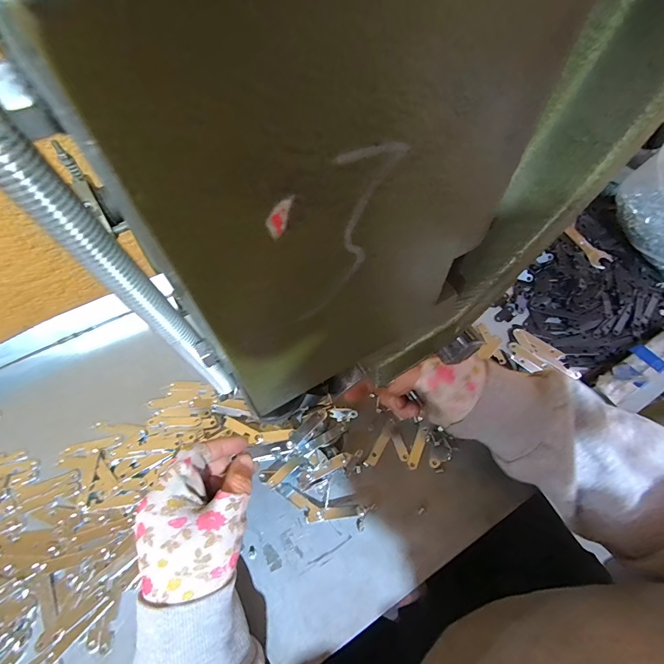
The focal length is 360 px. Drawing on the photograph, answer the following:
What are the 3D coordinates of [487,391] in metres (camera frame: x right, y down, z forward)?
(0.122, 0.047, 0.281)

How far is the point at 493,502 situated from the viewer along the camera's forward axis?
324 mm

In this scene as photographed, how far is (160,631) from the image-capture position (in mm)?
212

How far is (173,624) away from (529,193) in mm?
297

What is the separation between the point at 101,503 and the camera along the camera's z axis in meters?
0.324

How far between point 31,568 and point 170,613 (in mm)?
180

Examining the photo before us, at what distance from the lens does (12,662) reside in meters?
0.275

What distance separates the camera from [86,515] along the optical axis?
0.319 m

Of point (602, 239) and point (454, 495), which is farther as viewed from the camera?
point (602, 239)

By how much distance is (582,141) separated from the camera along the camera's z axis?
128mm

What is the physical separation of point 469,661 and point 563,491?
0.148 meters

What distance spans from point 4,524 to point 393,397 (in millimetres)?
366

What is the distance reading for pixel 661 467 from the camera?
0.264 m

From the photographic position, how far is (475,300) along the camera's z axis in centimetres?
16.4

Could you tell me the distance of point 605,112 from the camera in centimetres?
12.0

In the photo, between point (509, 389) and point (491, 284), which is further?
point (509, 389)

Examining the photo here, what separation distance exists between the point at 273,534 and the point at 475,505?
0.600 ft

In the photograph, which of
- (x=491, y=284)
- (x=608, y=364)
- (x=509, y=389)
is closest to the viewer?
(x=491, y=284)

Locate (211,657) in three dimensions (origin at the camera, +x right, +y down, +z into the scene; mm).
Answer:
(-74, 199, 218)

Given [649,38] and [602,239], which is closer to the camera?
[649,38]

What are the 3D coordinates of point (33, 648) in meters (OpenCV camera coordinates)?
(-0.232, 0.245, 0.277)

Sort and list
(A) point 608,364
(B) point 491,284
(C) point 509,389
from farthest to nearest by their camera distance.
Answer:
1. (A) point 608,364
2. (C) point 509,389
3. (B) point 491,284

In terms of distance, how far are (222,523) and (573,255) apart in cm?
49.1
